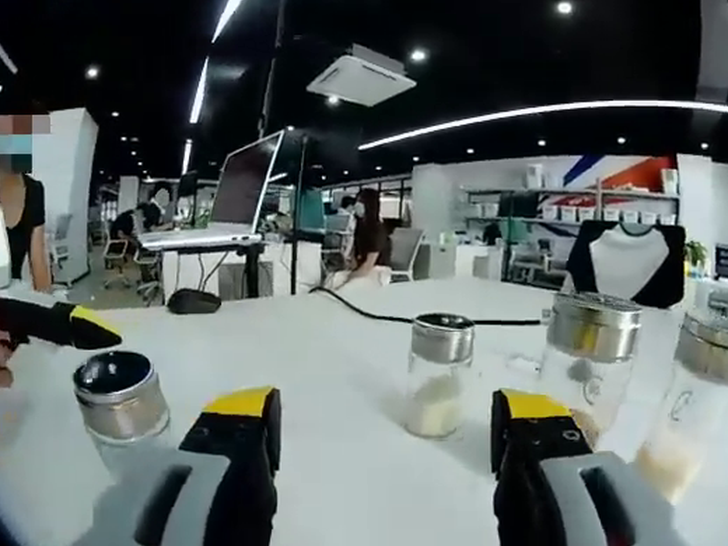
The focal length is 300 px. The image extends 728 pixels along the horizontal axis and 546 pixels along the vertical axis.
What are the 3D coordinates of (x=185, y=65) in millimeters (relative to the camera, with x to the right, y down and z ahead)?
(-2274, -2501, 2473)

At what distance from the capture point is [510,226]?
327.7cm

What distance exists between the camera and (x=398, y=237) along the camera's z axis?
2.463 metres

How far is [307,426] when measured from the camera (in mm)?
202

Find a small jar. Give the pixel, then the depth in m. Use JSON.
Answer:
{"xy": [437, 375], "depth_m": 0.182}

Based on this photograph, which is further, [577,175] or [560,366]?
[577,175]

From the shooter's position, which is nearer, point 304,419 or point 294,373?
point 304,419

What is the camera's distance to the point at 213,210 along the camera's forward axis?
0.794 m

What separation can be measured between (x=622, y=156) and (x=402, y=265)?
13.876 feet

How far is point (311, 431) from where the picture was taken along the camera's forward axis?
196 millimetres

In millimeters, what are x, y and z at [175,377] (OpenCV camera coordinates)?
(-188, 104, 238)

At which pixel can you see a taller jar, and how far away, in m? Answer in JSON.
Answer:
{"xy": [588, 359], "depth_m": 0.105}

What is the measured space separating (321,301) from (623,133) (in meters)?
5.088

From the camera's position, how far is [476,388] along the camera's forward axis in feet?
0.862

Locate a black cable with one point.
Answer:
[360,311]

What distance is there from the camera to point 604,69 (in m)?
1.771

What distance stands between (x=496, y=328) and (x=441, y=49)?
125.76 inches

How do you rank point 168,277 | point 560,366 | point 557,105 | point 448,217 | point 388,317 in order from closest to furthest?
point 560,366 < point 388,317 < point 168,277 < point 557,105 < point 448,217

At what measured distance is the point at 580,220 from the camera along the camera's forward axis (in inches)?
144.56

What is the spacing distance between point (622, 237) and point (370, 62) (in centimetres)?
265.2
